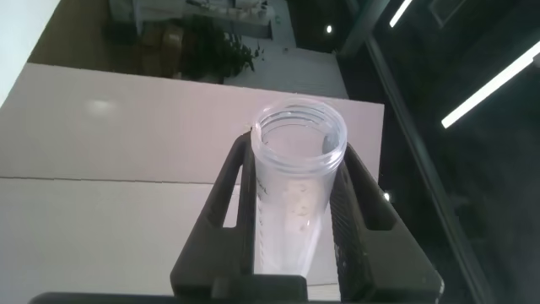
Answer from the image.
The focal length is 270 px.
Depth estimate for the tube located at 295,194, please. Round it. Tell me briefly.

0.1 m, roughly.

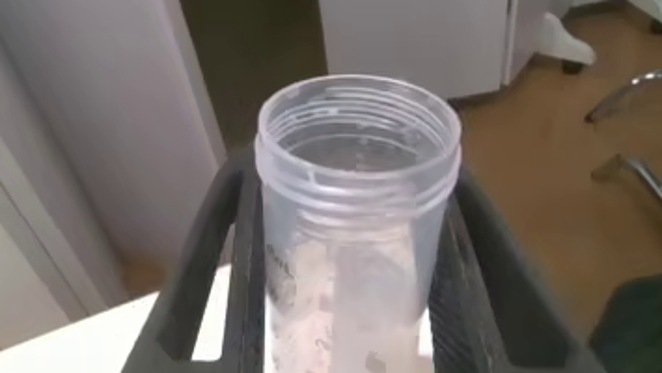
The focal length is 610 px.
Depth estimate for the spot at 168,185, please. Round it. Tell me briefly.

1.0 m, roughly.

